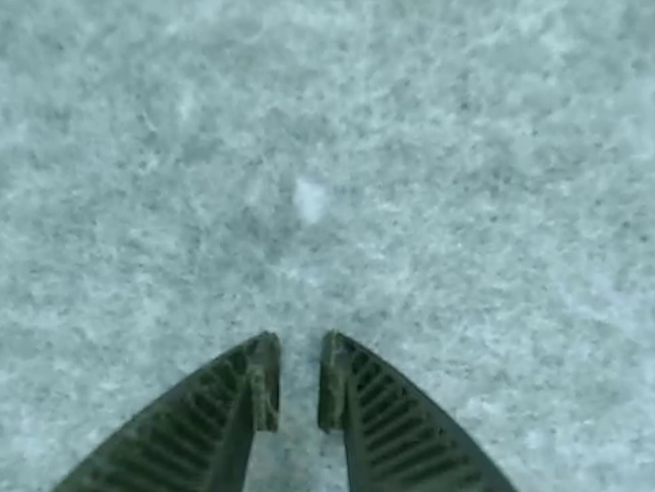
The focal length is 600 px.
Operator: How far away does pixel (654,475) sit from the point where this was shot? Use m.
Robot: 0.123 metres
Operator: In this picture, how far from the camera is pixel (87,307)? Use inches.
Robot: 4.7 inches
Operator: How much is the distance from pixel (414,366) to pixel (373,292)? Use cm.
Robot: 1.7 centimetres
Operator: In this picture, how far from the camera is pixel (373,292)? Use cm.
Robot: 11.7 centimetres
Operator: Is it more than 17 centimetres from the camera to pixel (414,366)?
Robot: no
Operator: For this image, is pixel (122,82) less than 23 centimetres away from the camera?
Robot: yes
